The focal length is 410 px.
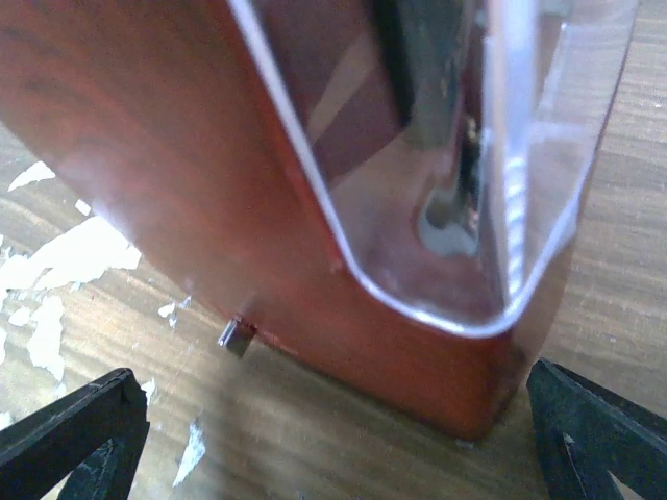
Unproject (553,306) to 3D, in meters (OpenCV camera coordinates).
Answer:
(0.056, 0.014, 0.103)

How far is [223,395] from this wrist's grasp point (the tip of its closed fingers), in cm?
3.8

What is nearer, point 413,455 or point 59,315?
point 413,455

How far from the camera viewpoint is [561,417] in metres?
0.082

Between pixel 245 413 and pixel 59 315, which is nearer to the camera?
pixel 245 413

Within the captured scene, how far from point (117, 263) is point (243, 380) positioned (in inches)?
2.64

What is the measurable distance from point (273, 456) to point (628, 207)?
4.65 inches

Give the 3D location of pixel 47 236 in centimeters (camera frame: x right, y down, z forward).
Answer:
(-11.2, -0.6, 15.7)

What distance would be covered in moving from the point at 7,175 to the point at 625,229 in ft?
0.775

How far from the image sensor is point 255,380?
0.375ft

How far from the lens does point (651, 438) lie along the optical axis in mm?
61

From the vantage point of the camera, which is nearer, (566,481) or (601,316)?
(566,481)

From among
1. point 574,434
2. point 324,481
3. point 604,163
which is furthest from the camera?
point 604,163

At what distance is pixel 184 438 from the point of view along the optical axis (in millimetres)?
111

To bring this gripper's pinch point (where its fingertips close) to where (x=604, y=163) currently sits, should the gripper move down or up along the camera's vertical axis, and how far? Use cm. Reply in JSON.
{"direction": "up", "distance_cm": 5.9}

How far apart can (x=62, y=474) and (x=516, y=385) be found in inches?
3.72

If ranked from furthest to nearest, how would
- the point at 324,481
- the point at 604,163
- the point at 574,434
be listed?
the point at 604,163
the point at 324,481
the point at 574,434

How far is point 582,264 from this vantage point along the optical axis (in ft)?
0.358

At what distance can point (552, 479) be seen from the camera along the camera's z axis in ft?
0.280

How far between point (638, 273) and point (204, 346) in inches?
4.78

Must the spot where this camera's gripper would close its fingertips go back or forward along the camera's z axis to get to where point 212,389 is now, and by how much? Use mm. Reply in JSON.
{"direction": "forward", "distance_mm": 20}

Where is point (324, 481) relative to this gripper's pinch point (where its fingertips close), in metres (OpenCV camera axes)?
(-0.003, 0.024, 0.004)

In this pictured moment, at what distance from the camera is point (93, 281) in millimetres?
142

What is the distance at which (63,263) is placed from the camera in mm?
149

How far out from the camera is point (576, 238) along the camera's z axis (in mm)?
113

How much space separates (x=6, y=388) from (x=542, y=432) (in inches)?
6.20

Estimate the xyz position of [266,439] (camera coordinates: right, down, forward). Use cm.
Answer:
(-1.8, 4.9, 10.7)
